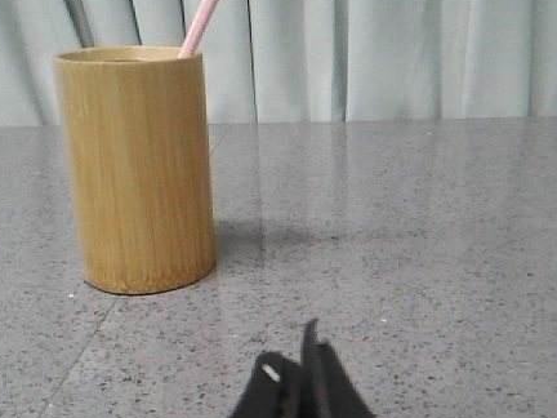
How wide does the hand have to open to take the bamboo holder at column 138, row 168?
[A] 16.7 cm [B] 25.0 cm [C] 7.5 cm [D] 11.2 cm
C

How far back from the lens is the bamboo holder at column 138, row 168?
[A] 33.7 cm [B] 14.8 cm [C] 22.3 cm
A

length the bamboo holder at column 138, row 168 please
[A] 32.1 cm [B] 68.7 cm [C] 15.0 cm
C

